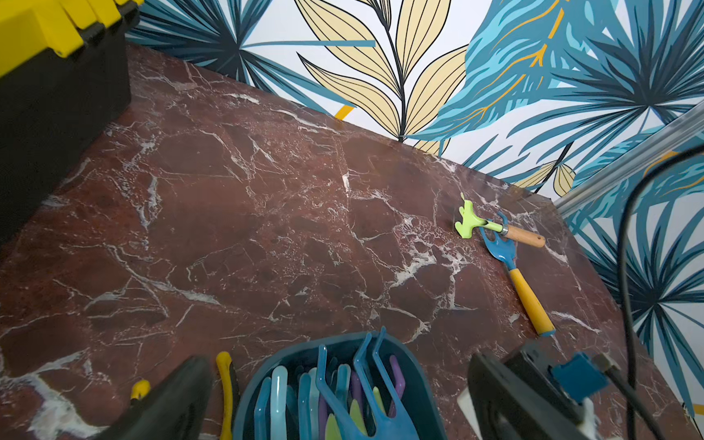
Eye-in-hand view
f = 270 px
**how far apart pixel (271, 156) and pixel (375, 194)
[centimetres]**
17.9 cm.

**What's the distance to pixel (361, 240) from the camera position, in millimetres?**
396 mm.

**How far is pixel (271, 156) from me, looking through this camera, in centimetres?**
40.5 cm.

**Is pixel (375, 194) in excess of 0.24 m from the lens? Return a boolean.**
True

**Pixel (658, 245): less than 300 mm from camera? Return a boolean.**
False

